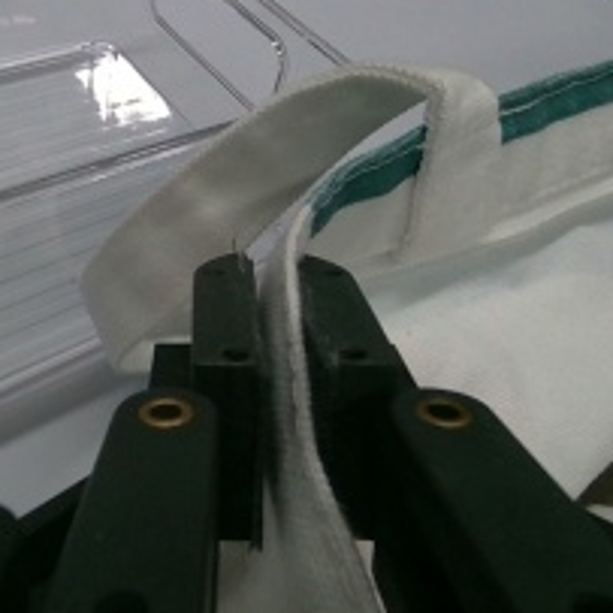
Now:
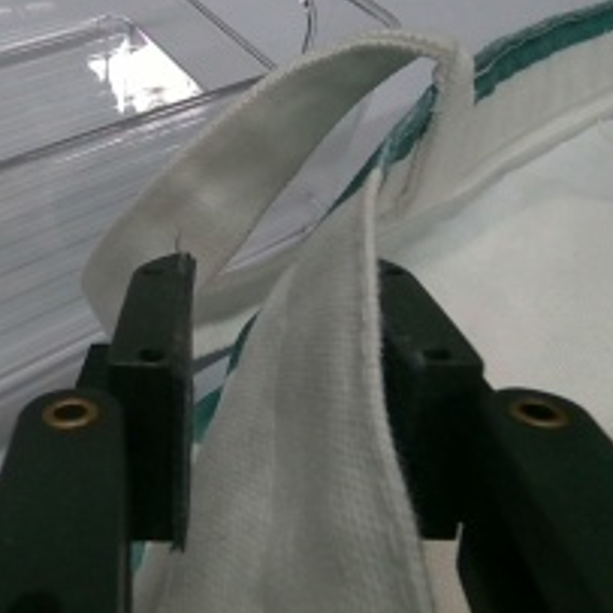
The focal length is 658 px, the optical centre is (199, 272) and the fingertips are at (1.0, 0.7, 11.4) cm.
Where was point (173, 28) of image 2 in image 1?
[155, 58]
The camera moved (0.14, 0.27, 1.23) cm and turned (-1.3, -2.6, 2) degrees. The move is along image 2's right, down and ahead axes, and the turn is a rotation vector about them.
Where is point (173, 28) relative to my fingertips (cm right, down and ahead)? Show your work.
Match in image 1: (155, 58)
Lens distortion: small
With the camera's turn undone = (155, 58) rotated by (1.3, 2.6, -2) degrees = (177, 43)
Shift in y = 43 − 28 = 15 px
Pixels from centre = 43 − 272 = -229 px
Depth = (focal length × move down − pixels from centre × move ahead) ÷ shift = (658 × 0.27 − (-229) × 1.23) ÷ 15 = (177.66 − (-281.67)) ÷ 15 = 459.33 ÷ 15 = 30.6 cm
Right of the camera = (x − centre x) × depth ÷ focal length = (173 − 199) × 30.6 ÷ 658 = -1.2 cm
Down from the camera = (y − centre y) × depth ÷ focal length = (28 − 272) × 30.6 ÷ 658 = -11.3 cm
Offset = (right, down, depth) − fingertips = (-1.2, -11.3, 30.6) − (1.0, 0.7, 11.4) = (-2.2, -12.0, 19.2) cm
Between the fingers? no
